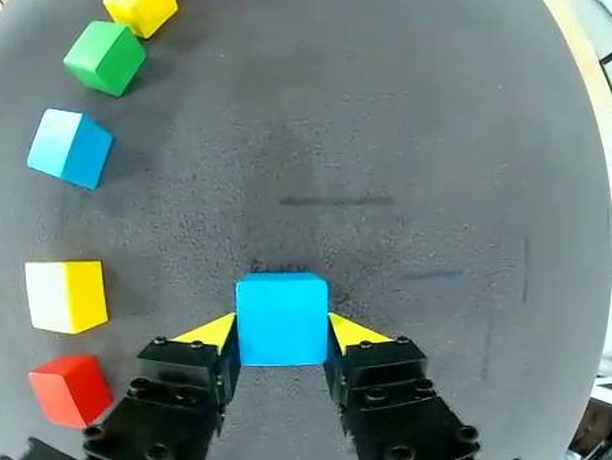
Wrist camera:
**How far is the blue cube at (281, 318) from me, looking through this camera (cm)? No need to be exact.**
9 cm.

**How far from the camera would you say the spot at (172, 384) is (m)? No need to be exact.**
0.07 m.

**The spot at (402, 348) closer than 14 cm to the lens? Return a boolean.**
True

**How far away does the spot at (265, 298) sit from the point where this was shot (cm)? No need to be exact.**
9 cm.

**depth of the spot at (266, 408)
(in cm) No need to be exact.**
12 cm.

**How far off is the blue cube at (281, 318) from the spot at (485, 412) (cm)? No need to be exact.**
16 cm.

